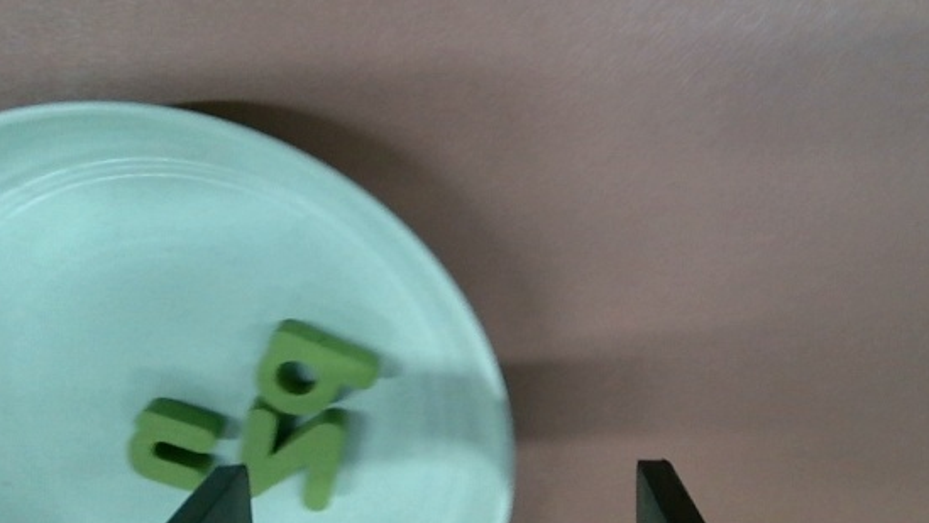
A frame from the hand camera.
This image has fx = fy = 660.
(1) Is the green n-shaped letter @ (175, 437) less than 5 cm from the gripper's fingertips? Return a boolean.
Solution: False
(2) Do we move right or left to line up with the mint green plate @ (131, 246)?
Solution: Left
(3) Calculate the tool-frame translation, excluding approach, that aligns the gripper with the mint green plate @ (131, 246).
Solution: 8.8 cm left / 5.4 cm up
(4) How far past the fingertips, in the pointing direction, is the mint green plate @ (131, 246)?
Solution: 2.4 cm
